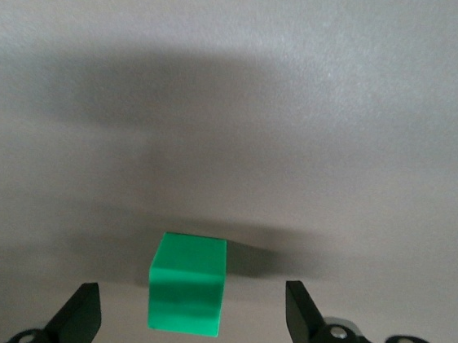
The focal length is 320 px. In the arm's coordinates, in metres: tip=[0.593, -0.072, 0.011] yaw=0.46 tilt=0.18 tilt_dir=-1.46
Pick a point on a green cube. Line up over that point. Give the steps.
Green cube: at (187, 276)
Spot straight below the gripper: (193, 287)
Error right in the picture ≈ -0.001 m
Error up in the picture ≈ 0.016 m
Picture right, in the arm's axes = (cos(yaw), sin(yaw)) = (cos(0.46), sin(0.46)) = (0.896, 0.444)
Picture up, in the arm's axes = (-sin(yaw), cos(yaw)) = (-0.444, 0.896)
Move = error right × picture right + error up × picture up = -0.001 × (0.896, 0.444) + 0.016 × (-0.444, 0.896) = (-0.008, 0.014) m
Goal = tip + move = (0.593, -0.072) + (-0.008, 0.014) = (0.585, -0.058) m
Length of the move = √((-0.008)² + 0.014²) = 0.016 m
Lined up to begin with (within 0.02 m)? 0.016 < 0.02, so yes
